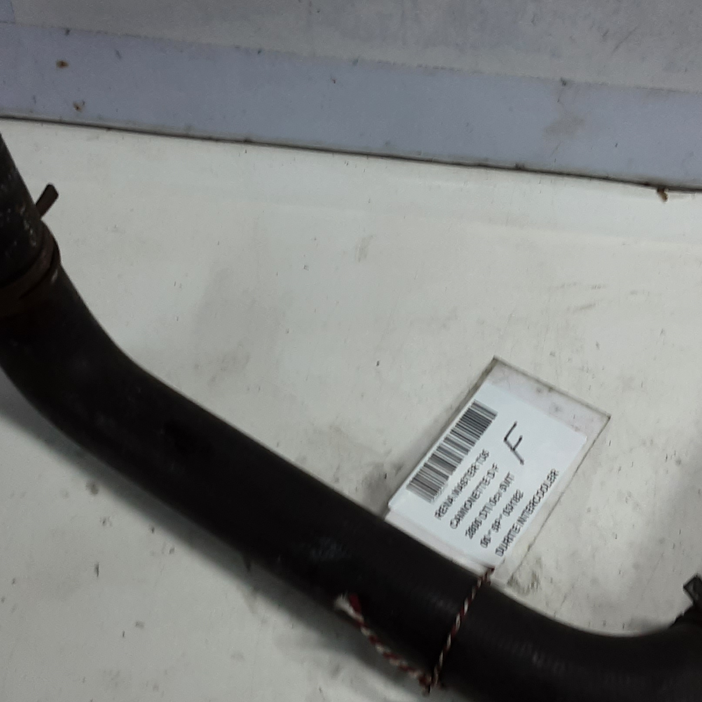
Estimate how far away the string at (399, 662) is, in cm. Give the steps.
Edges: (333, 602), (473, 601)
Actual span: about 6.1 cm
Apparent span = sqrt((473 - 333)^2 + (602 - 601)^2) = 140 px
Focal length: about 1110 px
Depth = focal length * actual span / apparent span = 1110 * 6.1 / 140 = 48.4 cm
